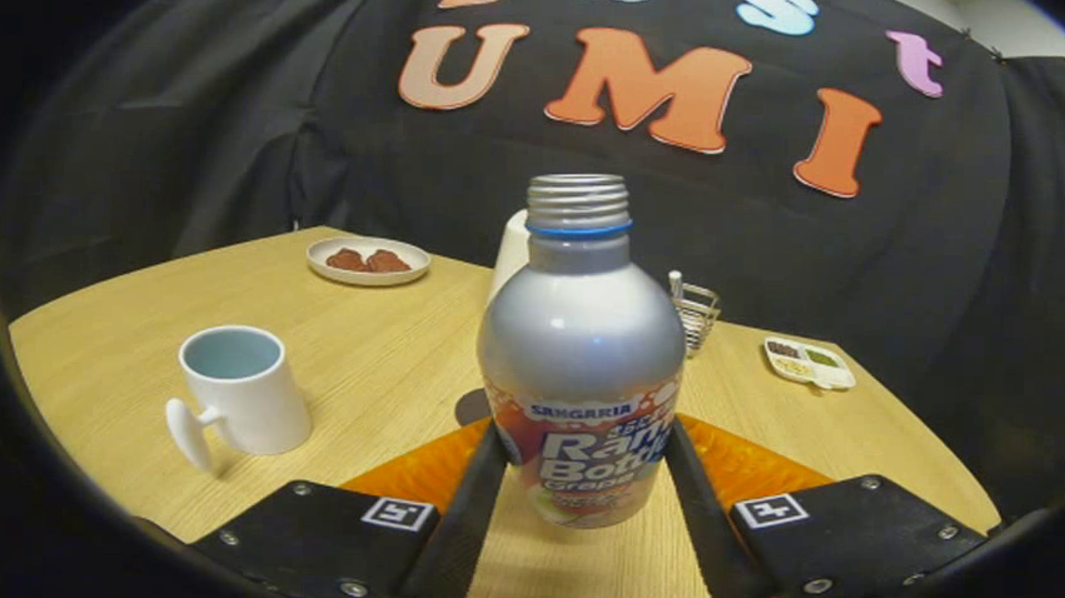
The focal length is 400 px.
If you widened the canvas to add room next to the bottle at (582, 335) on the side away from the white cup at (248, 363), which edge would you extend, left or right? Answer: Right
Suppose the bottle at (582, 335) and the white cup trade spots. Would the bottle at (582, 335) then be the one farther left in the image? Answer: Yes
Advising a photographer using on-camera flash on two matching objects: which risks being underexposed, the bottle at (582, 335) or the white cup? Answer: The white cup
If both were identical tools, which would look larger to this wrist camera, the white cup or the bottle at (582, 335)? Answer: The bottle
